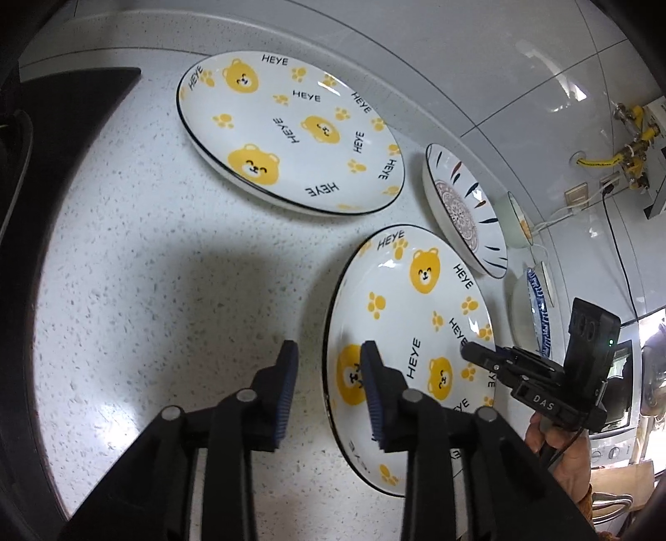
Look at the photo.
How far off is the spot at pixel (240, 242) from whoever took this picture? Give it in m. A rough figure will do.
It's roughly 0.15 metres from the lens.
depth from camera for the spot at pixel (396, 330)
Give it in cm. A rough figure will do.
Estimated at 19 centimetres.
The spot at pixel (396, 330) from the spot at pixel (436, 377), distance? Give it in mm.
Straight line: 66 millimetres.
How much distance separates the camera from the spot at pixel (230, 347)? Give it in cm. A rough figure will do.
Around 13 centimetres.
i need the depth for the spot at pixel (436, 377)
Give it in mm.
201 millimetres.
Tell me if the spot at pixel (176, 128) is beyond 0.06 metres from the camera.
yep
